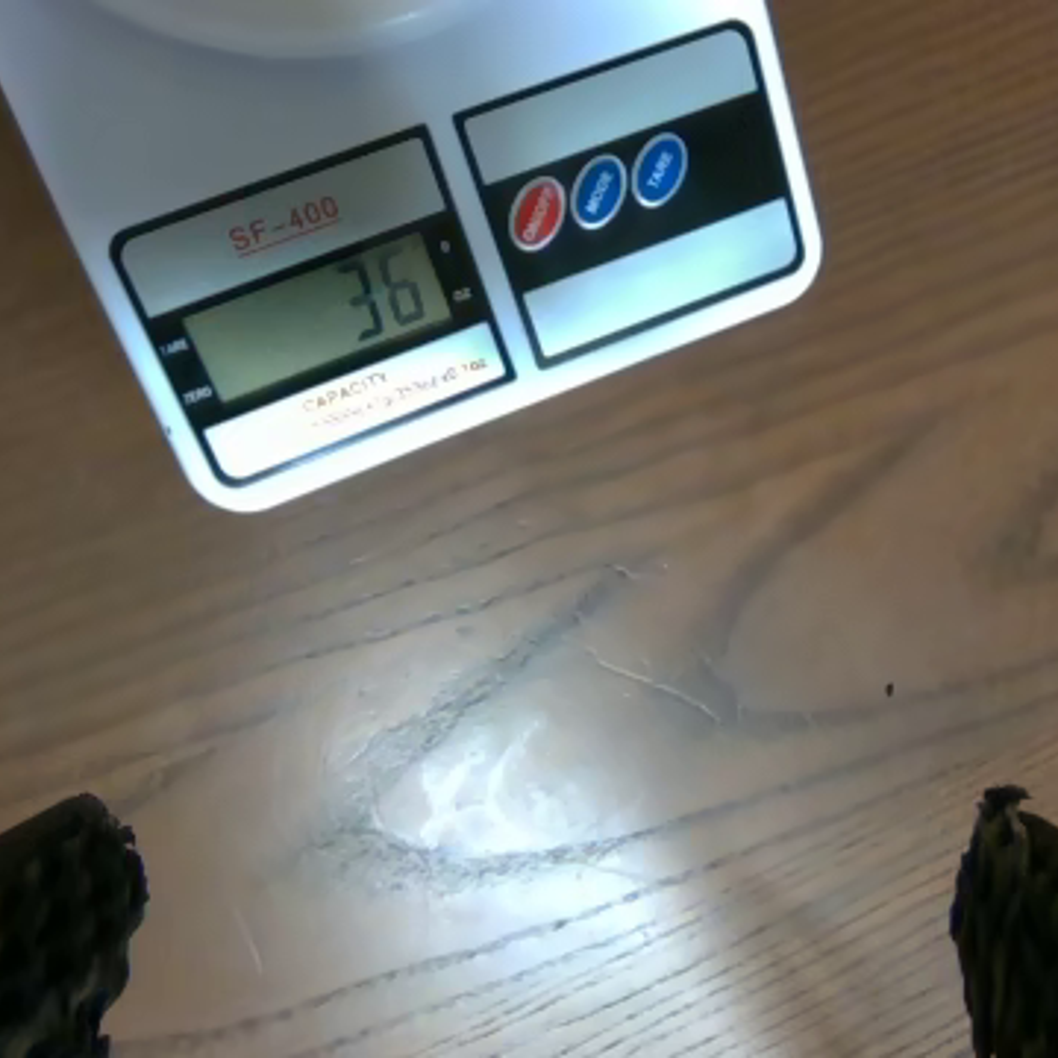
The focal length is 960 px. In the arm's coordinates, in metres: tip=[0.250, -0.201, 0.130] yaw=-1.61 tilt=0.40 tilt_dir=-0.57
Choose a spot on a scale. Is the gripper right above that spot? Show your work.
Scale: at (462, 233)
Where the gripper would land: (429, 606)
Error right in the image ≈ 0.005 m
Error up in the image ≈ 0.083 m
Image right, in the arm's axes = (cos(yaw), sin(yaw)) = (cos(-1.61), sin(-1.61)) = (-0.039, -0.999)
Image up, in the arm's axes = (-sin(yaw), cos(yaw)) = (0.999, -0.039)
Move = error right × image right + error up × image up = 0.005 × (-0.039, -0.999) + 0.083 × (0.999, -0.039) = (0.083, -0.008) m
Target = tip + move = (0.250, -0.201) + (0.083, -0.008) = (0.333, -0.209) m
Length of the move = √(0.083² + (-0.008)²) = 0.083 m
Lined up (within 0.02 m)? 0.083 ≥ 0.02, so no
